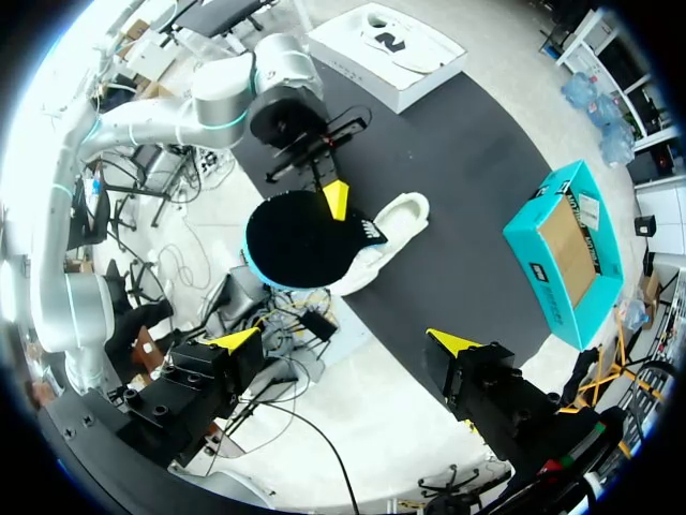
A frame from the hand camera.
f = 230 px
Question: Which is the more distant of the insole located at (306, 240) and pixel (313, 332)?
Answer: Pixel (313, 332)

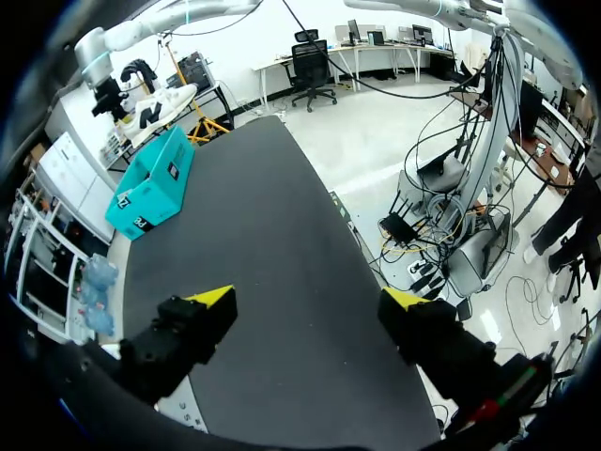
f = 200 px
Question: Which is the more distant of pixel (393, 280) and the distant shoebox located at (150, 183)?
Answer: Pixel (393, 280)

